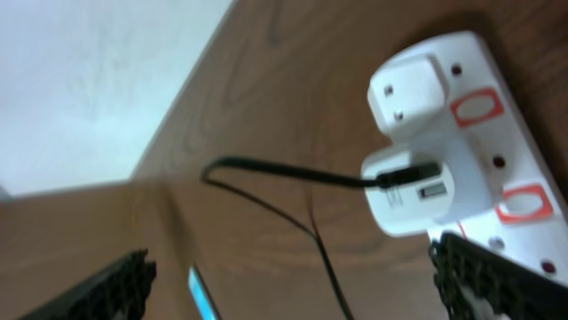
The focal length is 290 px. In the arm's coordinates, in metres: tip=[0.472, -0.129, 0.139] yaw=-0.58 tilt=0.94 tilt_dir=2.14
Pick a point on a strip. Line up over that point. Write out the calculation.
Strip: pixel (516, 167)
Spot straight below the gripper: (417, 215)
Gap right in the picture ≈ 0.033 m
Gap up in the picture ≈ 0.026 m
Picture right, in the arm's axes = (cos(yaw), sin(yaw)) = (cos(-0.58), sin(-0.58)) = (0.836, -0.548)
Picture up, in the arm's axes = (-sin(yaw), cos(yaw)) = (0.548, 0.836)
Move = gap right * picture right + gap up * picture up = 0.033 * (0.836, -0.548) + 0.026 * (0.548, 0.836) = (0.042, 0.004) m
Target = tip + move = (0.472, -0.129) + (0.042, 0.004) = (0.514, -0.125) m
Length of the move = sqrt(0.042^2 + 0.004^2) = 0.042 m
Lined up already (within 0.02 m)? 0.042 >= 0.02, so no
